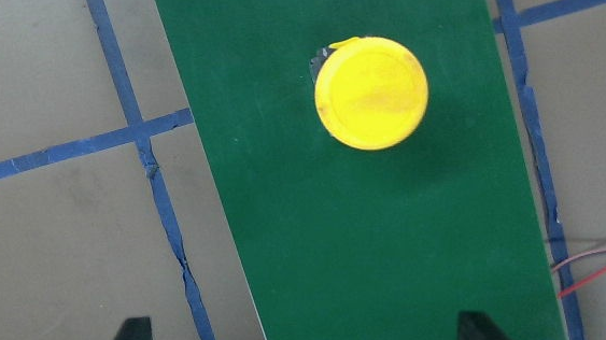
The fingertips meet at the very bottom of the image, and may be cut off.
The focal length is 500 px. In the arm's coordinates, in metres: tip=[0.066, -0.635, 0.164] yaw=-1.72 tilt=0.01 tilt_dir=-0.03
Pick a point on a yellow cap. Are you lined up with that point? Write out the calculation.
Yellow cap: pixel (371, 85)
Going straight down, the gripper lands at: (289, 240)
Gap right in the image ≈ 0.027 m
Gap up in the image ≈ 0.077 m
Image right, in the arm's axes = (cos(yaw), sin(yaw)) = (cos(-1.72), sin(-1.72)) = (-0.149, -0.989)
Image up, in the arm's axes = (-sin(yaw), cos(yaw)) = (0.989, -0.149)
Move = gap right · image right + gap up · image up = 0.027 · (-0.149, -0.989) + 0.077 · (0.989, -0.149) = (0.072, -0.038) m
New position = tip + move = (0.066, -0.635) + (0.072, -0.038) = (0.138, -0.673) m
Length of the move = √(0.072² + (-0.038)²) = 0.081 m
Lined up (within 0.02 m)? 0.081 ≥ 0.02, so no
